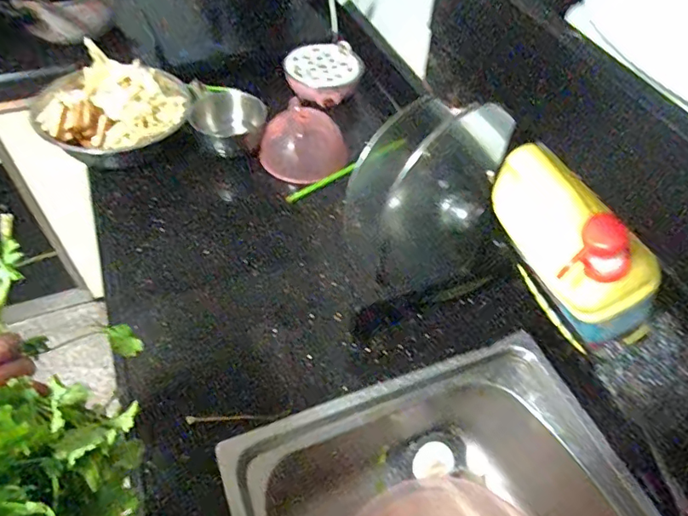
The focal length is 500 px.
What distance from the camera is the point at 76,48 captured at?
1166 mm

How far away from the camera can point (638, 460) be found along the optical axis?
57.0 centimetres

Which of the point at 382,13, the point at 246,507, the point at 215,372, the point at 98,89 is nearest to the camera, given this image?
the point at 246,507

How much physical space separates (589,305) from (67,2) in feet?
3.648

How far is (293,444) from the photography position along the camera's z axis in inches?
23.29

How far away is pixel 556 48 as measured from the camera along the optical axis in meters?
0.366

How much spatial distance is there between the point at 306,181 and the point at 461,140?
34.0cm

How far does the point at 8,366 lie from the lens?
13.67 inches

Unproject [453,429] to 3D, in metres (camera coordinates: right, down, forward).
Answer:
(0.160, 0.251, 0.739)

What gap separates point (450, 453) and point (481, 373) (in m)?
0.162

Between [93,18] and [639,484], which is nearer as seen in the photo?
[639,484]

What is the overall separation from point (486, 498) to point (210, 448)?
0.411m

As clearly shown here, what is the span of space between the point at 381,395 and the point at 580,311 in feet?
0.952

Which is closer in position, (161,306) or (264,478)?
(264,478)

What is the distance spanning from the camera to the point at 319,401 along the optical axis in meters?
0.613

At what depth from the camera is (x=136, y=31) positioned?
1227mm

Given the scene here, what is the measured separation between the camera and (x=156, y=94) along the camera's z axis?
2.938 feet

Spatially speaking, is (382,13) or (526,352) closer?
(526,352)

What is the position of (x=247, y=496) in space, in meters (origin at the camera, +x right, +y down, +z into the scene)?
(-0.108, 0.266, 0.562)

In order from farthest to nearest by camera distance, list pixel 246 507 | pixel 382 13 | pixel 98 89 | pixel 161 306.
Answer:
pixel 382 13
pixel 98 89
pixel 161 306
pixel 246 507

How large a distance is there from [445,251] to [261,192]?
34.0 cm

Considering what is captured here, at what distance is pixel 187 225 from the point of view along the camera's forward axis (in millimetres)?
803

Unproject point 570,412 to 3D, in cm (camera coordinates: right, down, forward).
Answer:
(27.9, 19.1, 62.2)
